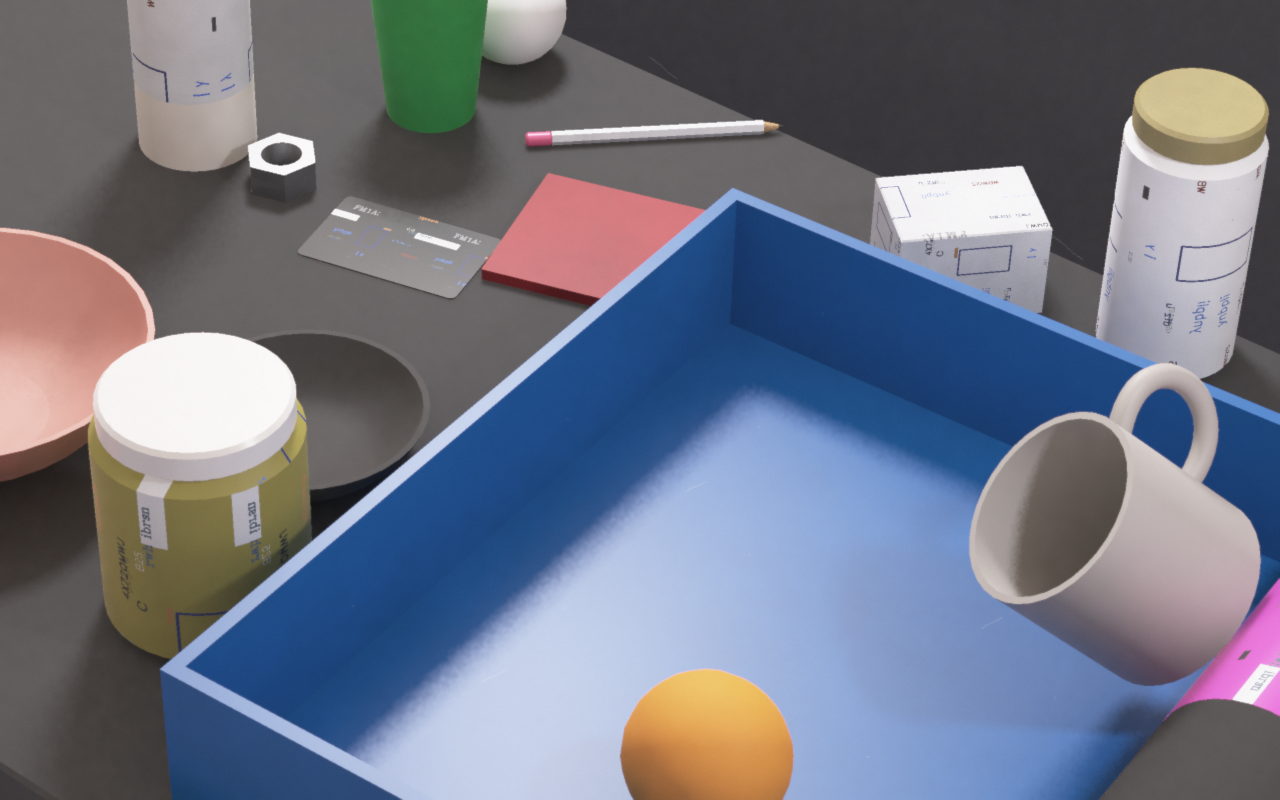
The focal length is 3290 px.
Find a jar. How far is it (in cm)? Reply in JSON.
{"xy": [1184, 219], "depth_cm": 147.2}
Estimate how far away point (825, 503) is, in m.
1.459
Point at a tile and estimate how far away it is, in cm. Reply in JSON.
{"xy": [582, 239], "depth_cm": 160.4}
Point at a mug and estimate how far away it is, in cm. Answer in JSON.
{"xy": [1153, 552], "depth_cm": 127.0}
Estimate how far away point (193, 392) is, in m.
1.331
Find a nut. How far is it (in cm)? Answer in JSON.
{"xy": [282, 167], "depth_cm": 162.6}
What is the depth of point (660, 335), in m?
1.502
